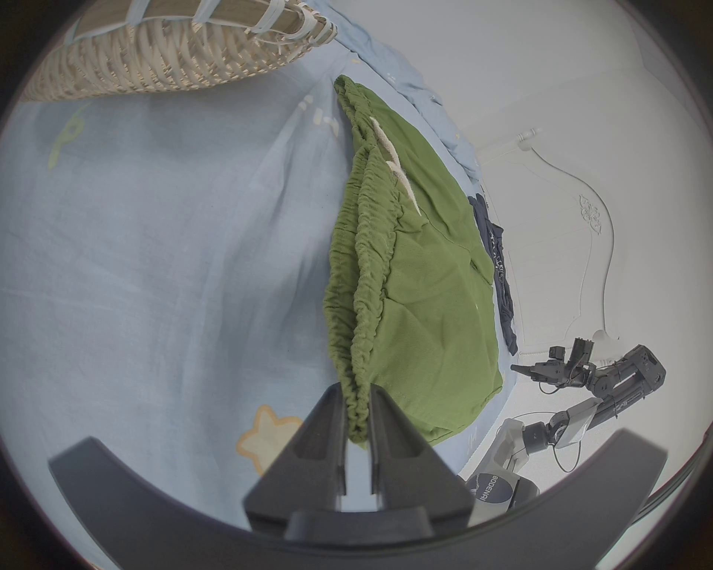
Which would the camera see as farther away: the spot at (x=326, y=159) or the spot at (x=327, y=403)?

the spot at (x=326, y=159)

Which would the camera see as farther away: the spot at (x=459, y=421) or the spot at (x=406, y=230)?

the spot at (x=459, y=421)

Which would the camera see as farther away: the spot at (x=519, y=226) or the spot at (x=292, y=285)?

the spot at (x=519, y=226)

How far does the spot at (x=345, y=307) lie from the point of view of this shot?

98 millimeters

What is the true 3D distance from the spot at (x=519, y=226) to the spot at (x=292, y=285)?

1223 millimeters

